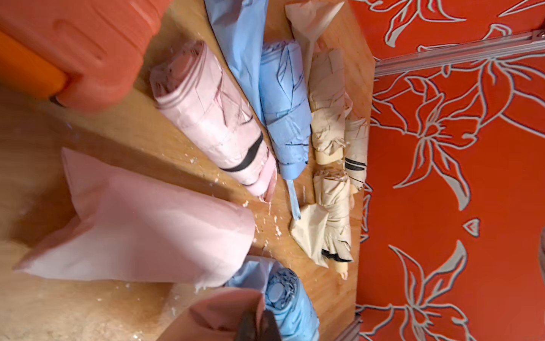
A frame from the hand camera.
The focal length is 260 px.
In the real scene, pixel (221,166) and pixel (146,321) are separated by 14.1 cm, point to point.
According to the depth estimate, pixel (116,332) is 18.4 cm from the camera.
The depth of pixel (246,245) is 26.0 cm.
